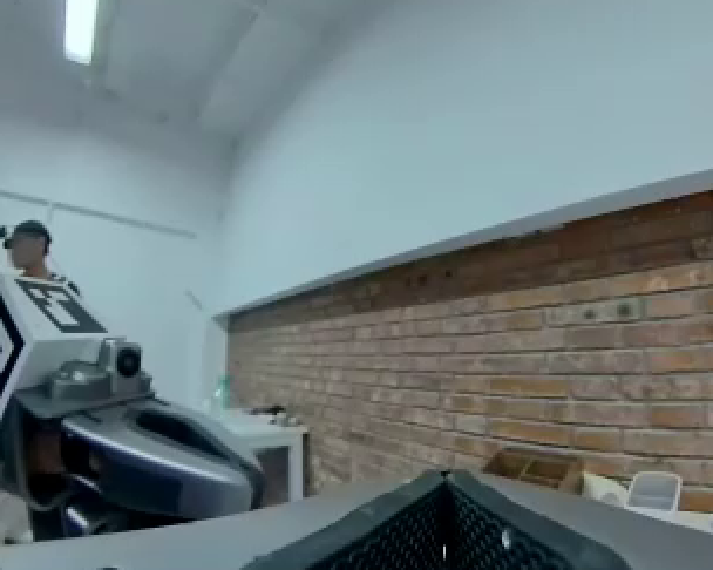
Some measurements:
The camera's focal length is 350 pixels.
**Question:** Which is nearer to the camera, would you say: the spot at pixel (212,308) or the spot at pixel (444,268)? Reply in plain English.
**Answer:** Weighing the spot at pixel (212,308) against the spot at pixel (444,268) for camera distance, the nearer is the spot at pixel (444,268).

**Question:** How far away from the viewer does the spot at pixel (498,270) sit? Reply in plain English.
**Answer:** The spot at pixel (498,270) lies at roughly 36.7 inches from the camera.

**Question:** Can you estimate how far the spot at pixel (411,385) is from the spot at pixel (212,308)? Reply in plain English.
**Answer:** The distance of the spot at pixel (212,308) from the spot at pixel (411,385) is about 96.0 inches.

**Question:** Range to the spot at pixel (573,69)? Reply in plain English.
**Answer:** From where the picture was taken, the spot at pixel (573,69) is about 26.8 inches away.

**Question:** The spot at pixel (498,270) and the spot at pixel (296,78): distance? Reply in plain English.
**Answer:** The spot at pixel (296,78) lies at a distance from the spot at pixel (498,270) of about 86.6 inches.

**Question:** How far are the spot at pixel (155,362) and the spot at pixel (444,268) from each other? Reply in plain English.
**Answer:** Straight-line distance, the spot at pixel (155,362) to the spot at pixel (444,268): 110.0 inches.

